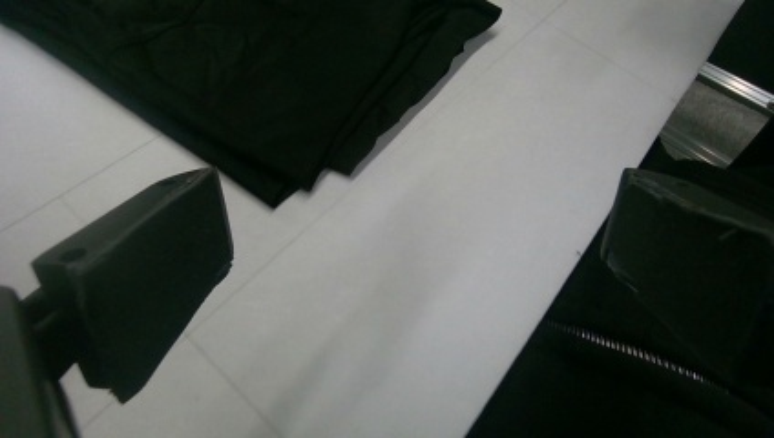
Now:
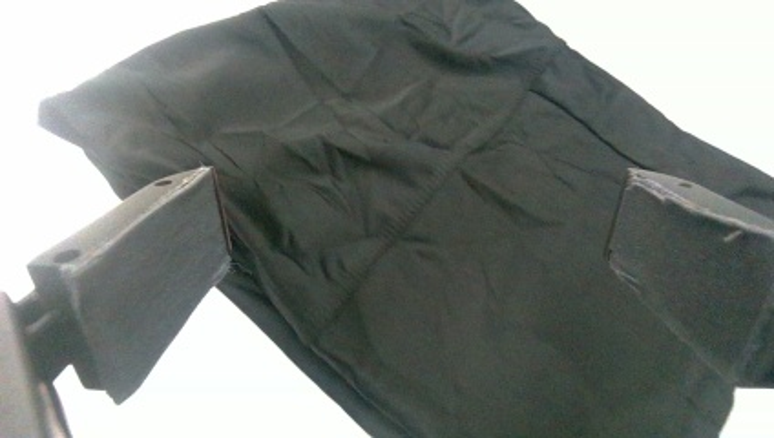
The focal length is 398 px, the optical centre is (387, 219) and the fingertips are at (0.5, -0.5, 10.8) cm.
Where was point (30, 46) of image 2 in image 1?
out of view
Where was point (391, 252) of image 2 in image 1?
[183, 30]
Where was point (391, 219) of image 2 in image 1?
[181, 8]
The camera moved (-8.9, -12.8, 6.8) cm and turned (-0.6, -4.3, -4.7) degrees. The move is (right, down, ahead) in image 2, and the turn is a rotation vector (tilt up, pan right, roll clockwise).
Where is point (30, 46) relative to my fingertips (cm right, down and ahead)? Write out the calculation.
Match in image 1: out of view, so can't triangulate
Depth by eye ≈ 20.1 cm
Right of the camera ≈ -18.2 cm
Down from the camera ≈ -8.8 cm
From the fingertips = (right, down, depth) - fingertips = (-18.2, -8.8, 20.1) - (0.5, -0.5, 10.8) = (-18.7, -8.3, 9.3) cm
Between the fingers? no
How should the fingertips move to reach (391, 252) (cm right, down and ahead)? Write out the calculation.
Match in image 1: (183, 30)
Lens distortion: small
With the camera's turn undone = (183, 30) rotated by (0.6, 4.3, 4.7) degrees = (234, 17)
Disparity in y = 17 - 252 = -235 px
Pixels from centre = 17 - 219 = -202 px
Depth = (focal length · move down - pixels from centre · move ahead) / disparity = (398 · (-12.8) - (-202) · 6.8) / (-235) = (-5094.4 - (-1373.6)) / (-235) = -3720.8 / (-235) = 15.8 cm
Right of the camera = (x - centre x) · depth / focal length = (391 - 387) · 15.8 / 398 = 0.2 cm
Down from the camera = (y - centre y) · depth / focal length = (252 - 219) · 15.8 / 398 = 1.3 cm
From the fingertips = (right, down, depth) - fingertips = (0.2, 1.3, 15.8) - (0.5, -0.5, 10.8) = (-0.3, 1.8, 5.0) cm
Between the fingers? no
